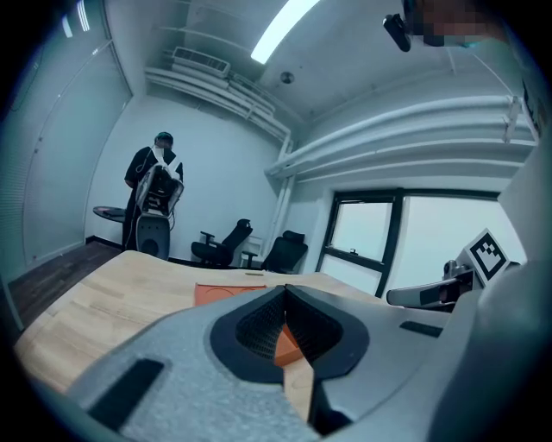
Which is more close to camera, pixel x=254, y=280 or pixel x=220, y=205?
Pixel x=254, y=280
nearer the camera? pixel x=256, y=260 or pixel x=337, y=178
Pixel x=337, y=178
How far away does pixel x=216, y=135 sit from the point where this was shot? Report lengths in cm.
~185 cm
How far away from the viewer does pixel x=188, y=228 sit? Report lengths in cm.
~177 cm
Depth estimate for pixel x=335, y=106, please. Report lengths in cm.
~170 cm
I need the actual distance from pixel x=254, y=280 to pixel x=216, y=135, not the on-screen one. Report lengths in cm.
~233 cm
